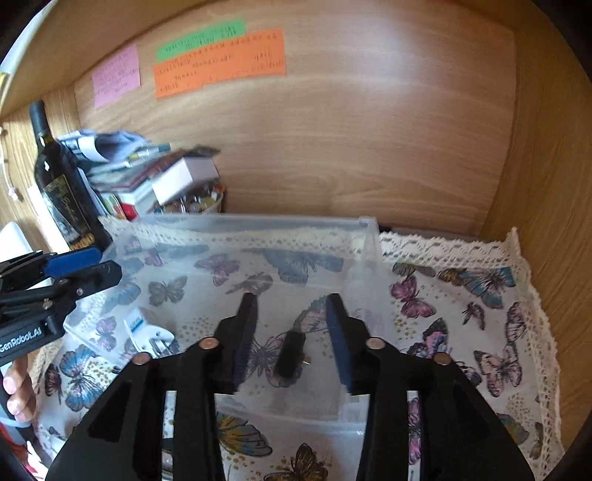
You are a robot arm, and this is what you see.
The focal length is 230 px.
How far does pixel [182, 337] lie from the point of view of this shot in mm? 186 mm.
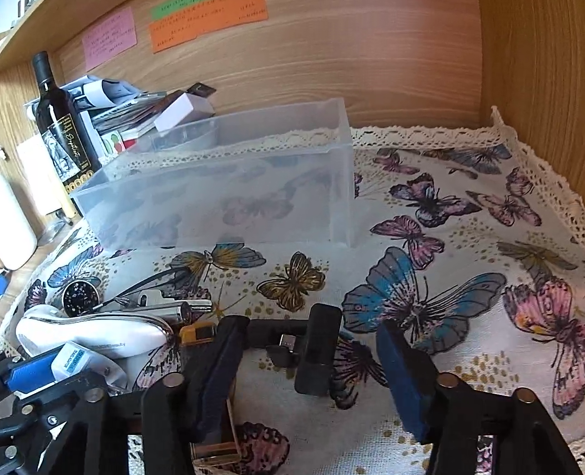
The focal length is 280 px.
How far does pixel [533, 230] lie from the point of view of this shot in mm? 172 mm.
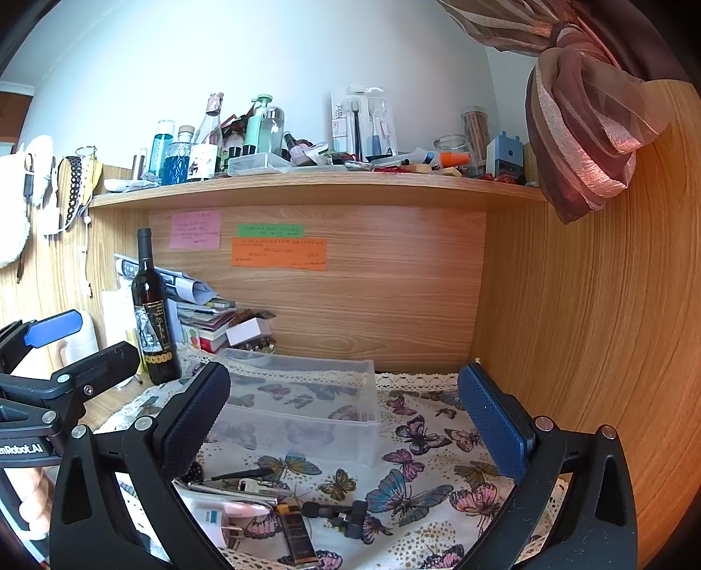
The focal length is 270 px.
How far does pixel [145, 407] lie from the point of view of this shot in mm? 326 mm.
